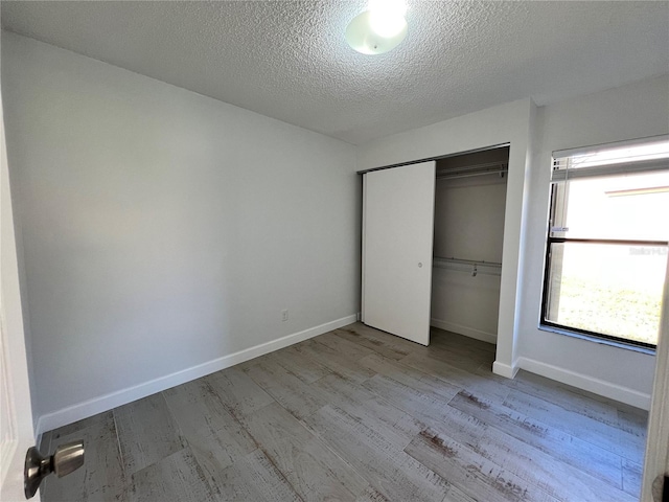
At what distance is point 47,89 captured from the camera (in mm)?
1605

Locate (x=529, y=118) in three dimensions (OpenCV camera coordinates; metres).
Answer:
(1.58, -1.07, 2.14)

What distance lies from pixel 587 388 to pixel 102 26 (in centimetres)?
414

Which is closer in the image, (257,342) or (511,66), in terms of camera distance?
(511,66)

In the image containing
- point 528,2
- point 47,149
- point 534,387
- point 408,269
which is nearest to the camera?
point 528,2

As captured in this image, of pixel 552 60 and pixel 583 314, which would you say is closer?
pixel 552 60

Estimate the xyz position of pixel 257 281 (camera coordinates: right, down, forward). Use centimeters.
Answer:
(-76, 31, 262)

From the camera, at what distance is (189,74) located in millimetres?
1880

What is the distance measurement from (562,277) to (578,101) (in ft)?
4.73

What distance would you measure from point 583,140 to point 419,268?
1707 mm

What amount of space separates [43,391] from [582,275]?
405cm

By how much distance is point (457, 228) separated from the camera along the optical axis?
130 inches

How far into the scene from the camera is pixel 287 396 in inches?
81.6

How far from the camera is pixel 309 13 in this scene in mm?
1330

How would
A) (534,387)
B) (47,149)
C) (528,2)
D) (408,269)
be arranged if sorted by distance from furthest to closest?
1. (408,269)
2. (534,387)
3. (47,149)
4. (528,2)

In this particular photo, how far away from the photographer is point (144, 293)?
199cm

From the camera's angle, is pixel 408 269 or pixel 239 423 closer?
pixel 239 423

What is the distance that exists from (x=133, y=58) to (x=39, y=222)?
119 cm

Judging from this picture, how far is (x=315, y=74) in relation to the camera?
6.06 ft

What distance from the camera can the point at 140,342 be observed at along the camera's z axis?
2.00 meters

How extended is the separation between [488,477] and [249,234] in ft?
7.88

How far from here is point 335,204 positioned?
3.23 m

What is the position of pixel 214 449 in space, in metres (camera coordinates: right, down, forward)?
(-0.72, 1.19, 1.60)
